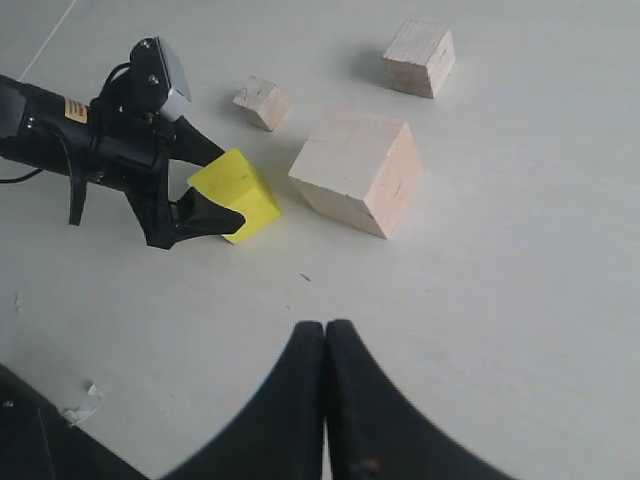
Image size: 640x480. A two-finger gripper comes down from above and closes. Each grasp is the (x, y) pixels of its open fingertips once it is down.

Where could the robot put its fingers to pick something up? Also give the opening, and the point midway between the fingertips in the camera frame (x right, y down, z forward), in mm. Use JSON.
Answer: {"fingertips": [[379, 67], [461, 68]], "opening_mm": 87, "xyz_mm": [103, -156, 507]}

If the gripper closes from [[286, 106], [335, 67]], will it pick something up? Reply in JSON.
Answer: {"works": false, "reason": "finger_hits_object"}

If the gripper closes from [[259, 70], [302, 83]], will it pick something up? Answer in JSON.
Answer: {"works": false, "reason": "misses"}

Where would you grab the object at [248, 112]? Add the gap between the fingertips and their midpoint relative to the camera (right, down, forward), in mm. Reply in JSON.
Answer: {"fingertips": [[245, 136], [284, 83]], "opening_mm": 79, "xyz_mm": [-61, -130, 574]}

